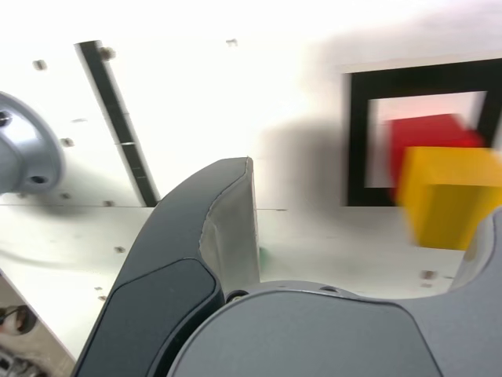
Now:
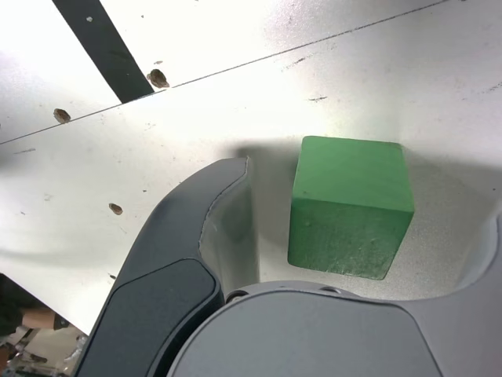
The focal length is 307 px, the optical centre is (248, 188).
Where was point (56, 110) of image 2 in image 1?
[106, 201]
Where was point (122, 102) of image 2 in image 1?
[144, 206]
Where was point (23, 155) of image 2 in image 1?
[74, 214]
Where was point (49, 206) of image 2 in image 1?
[75, 241]
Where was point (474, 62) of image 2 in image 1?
[287, 226]
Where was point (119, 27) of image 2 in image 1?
[153, 182]
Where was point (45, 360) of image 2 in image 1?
out of view
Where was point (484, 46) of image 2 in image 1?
[289, 222]
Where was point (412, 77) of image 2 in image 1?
[267, 225]
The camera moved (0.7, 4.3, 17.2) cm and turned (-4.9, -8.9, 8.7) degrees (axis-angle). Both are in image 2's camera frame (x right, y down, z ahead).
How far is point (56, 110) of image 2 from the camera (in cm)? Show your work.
Match in image 1: (106, 201)
Lens distortion: small
Corrected for the turn = (106, 201) rotated by (4.9, 8.9, -8.7) degrees = (162, 191)
Shift in x = 162 − 56 = 106 px
Pixels from centre = 162 − 248 = -86 px
Depth = (focal length × move right − pixels from centre × move ahead) / shift = (307 × 0.7 − (-86) × 17.2) / 106 = (214.9 − (-1479.2)) / 106 = 1694.1 / 106 = 16.0 cm
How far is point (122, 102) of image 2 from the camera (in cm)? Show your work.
Match in image 1: (144, 206)
Lens distortion: small
Corrected for the turn = (144, 206) rotated by (4.9, 8.9, -8.7) degrees = (197, 191)
Shift in y = 191 − 102 = 89 px
Pixels from centre = 191 − 188 = 3 px
Depth = (focal length × move down − pixels from centre × move ahead) / shift = (307 × 4.3 − 3 × 17.2) / 89 = (1320.1 − 51.6) / 89 = 1268.5 / 89 = 14.3 cm
